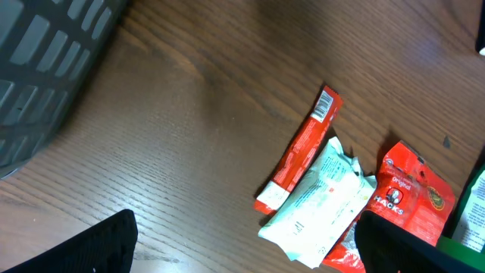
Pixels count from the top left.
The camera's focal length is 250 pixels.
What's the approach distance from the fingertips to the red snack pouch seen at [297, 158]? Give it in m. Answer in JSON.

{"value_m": 0.160}

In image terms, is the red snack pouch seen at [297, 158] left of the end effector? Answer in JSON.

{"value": false}

